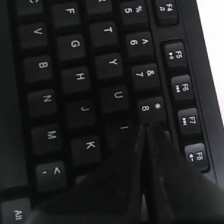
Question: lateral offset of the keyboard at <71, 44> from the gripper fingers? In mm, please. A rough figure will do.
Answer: 41 mm left

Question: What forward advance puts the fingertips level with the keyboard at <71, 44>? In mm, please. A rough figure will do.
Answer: Approx. 48 mm

